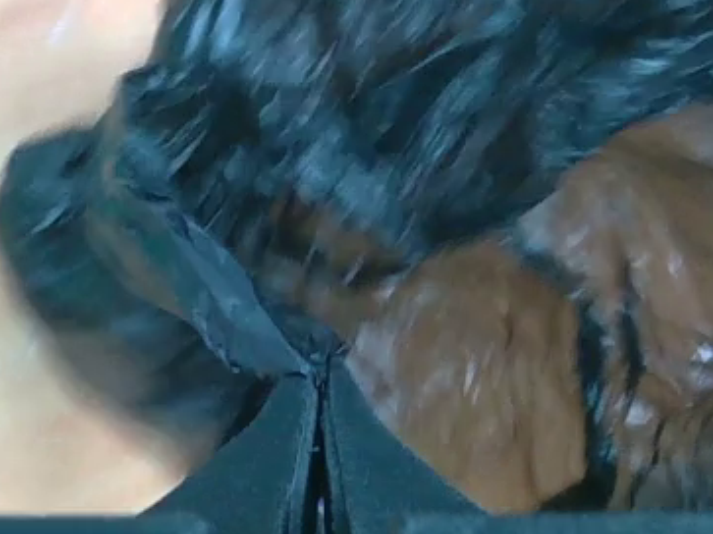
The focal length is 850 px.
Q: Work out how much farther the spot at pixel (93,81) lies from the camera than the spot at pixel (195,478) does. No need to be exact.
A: 323 millimetres
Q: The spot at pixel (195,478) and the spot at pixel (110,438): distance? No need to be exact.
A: 319 millimetres
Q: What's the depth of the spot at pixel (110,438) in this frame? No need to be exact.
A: 388 millimetres
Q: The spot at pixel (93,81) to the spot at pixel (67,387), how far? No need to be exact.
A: 150 millimetres
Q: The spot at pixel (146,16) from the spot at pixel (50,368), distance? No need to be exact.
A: 185 millimetres
